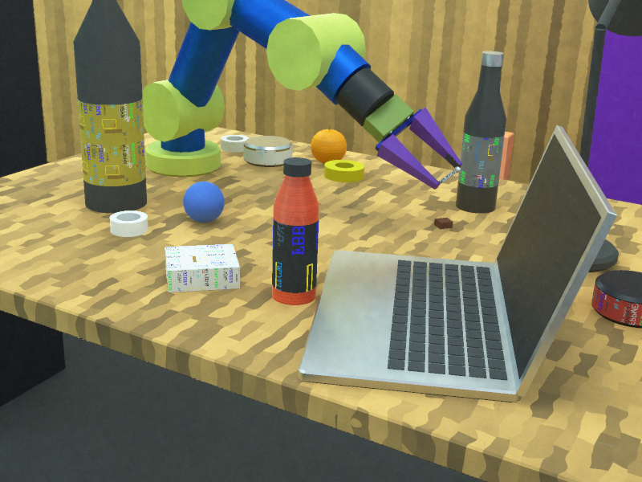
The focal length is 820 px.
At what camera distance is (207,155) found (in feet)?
4.397

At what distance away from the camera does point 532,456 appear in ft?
2.208

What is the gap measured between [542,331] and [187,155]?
75.8cm

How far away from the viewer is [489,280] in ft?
3.168

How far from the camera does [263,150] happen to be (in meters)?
1.390

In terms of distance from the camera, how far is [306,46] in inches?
42.53

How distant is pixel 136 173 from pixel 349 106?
31.8 cm

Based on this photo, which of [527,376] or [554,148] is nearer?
[527,376]

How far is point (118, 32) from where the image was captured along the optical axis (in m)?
1.090

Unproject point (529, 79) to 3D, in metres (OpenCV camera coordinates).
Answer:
(1.000, -0.776, 3.949)

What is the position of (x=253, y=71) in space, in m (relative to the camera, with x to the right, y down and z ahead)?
(-0.333, -0.830, 4.044)

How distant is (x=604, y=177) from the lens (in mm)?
2722

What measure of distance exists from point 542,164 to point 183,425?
1.476 m

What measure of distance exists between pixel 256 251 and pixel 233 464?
110.9 centimetres

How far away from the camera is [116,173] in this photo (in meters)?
1.146

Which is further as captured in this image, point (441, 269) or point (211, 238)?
point (211, 238)

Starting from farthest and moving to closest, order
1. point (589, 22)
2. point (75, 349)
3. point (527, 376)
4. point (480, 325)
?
point (589, 22), point (75, 349), point (480, 325), point (527, 376)

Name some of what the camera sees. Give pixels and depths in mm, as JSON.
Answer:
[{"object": "can", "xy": [267, 150], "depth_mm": 1390}, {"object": "ball", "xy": [203, 202], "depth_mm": 1111}]
